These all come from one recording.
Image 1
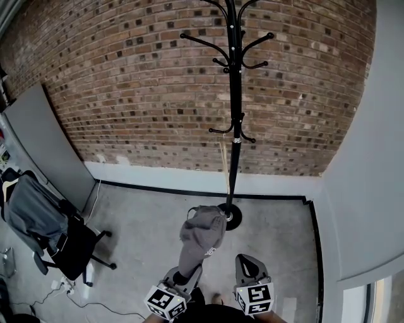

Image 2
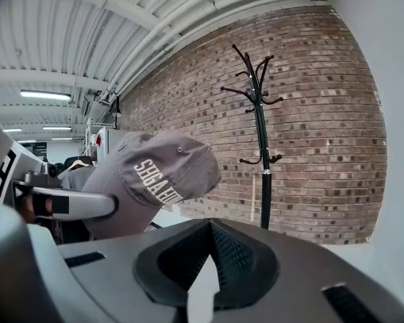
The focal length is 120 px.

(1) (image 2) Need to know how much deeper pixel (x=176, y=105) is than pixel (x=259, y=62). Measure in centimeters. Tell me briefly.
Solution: 57.4 centimeters behind.
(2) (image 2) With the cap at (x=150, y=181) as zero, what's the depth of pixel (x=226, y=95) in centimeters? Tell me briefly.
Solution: It's 82.8 centimeters deeper.
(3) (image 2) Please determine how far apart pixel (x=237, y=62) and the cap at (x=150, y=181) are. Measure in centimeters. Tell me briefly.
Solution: roughly 124.5 centimeters
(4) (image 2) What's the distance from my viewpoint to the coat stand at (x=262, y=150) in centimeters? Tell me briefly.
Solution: It's 58.5 centimeters away.
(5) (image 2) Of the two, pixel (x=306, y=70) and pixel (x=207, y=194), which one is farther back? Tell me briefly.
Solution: It's pixel (x=207, y=194).
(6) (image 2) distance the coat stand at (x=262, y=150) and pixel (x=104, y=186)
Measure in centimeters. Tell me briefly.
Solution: Close to 64.0 centimeters.
